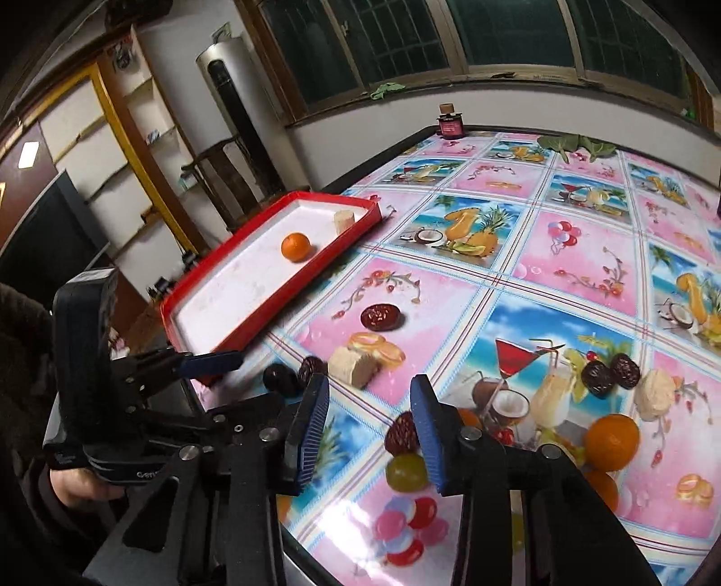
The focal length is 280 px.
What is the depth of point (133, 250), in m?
1.43
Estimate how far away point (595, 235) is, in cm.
21.8
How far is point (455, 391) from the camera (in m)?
0.17
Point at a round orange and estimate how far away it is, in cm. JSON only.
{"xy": [296, 244], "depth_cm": 32.1}
